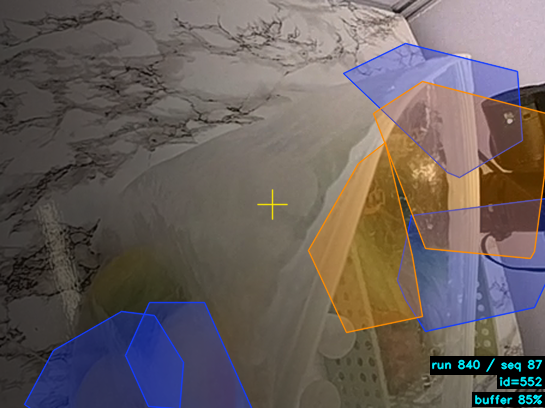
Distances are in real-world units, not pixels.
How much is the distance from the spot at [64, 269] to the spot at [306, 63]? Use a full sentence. The 3D distance between the spot at [64, 269] and the spot at [306, 63] comes to 368 millimeters.
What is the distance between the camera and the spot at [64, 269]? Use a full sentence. The z-distance from the camera to the spot at [64, 269] is 279 millimeters.
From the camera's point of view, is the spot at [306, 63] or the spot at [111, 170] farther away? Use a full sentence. Of the spot at [111, 170] and the spot at [306, 63], the one with the larger depth is the spot at [306, 63].
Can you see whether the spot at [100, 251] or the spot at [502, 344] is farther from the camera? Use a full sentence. Of the spot at [100, 251] and the spot at [502, 344], the more distant from the viewpoint is the spot at [502, 344].
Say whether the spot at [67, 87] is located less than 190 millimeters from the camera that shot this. no
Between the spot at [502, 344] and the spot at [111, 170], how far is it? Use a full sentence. Going straight from the spot at [111, 170] to the spot at [502, 344] covers 621 millimeters.
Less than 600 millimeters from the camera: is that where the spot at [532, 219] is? yes
